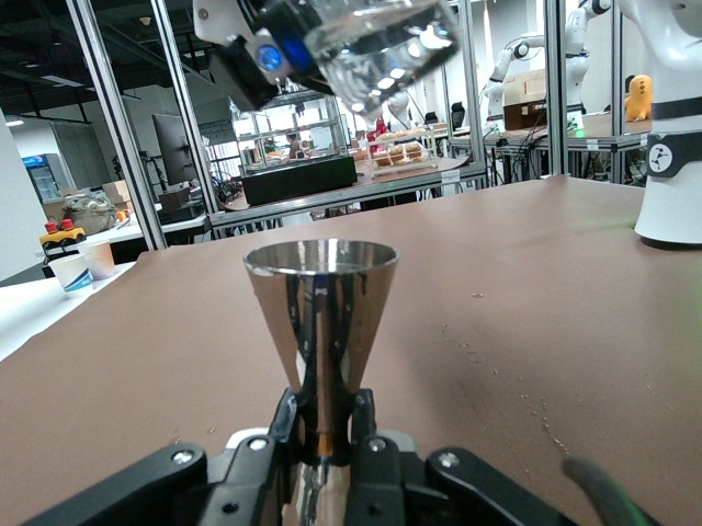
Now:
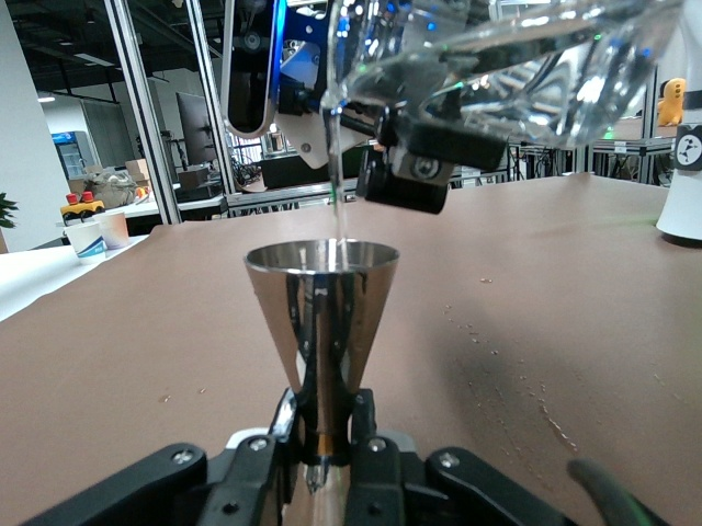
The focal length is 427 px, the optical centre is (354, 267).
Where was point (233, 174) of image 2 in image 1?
[214, 193]
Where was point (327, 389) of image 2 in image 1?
moved
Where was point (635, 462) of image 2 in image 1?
[637, 477]
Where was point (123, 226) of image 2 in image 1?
[108, 255]
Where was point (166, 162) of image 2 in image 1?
[148, 188]
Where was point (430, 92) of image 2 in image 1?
moved
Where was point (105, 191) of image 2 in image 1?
[85, 217]
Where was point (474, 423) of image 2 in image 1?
[481, 447]
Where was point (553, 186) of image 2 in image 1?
[532, 191]
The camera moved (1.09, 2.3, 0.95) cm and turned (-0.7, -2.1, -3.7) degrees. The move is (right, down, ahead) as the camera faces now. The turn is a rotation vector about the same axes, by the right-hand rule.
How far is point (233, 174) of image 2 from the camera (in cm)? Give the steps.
Same point in image 1: (214, 193)
Lens distortion: small
Corrected for the turn = (214, 193) rotated by (0.7, 2.1, 3.7) degrees = (236, 180)
Disparity in y = 180 - 174 = 6 px, too small to triangulate
Estimated depth ≈ 177.0 cm
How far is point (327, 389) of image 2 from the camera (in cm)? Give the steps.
Same point in image 1: it moved, so can't triangulate
Estimated depth ≈ 13.2 cm
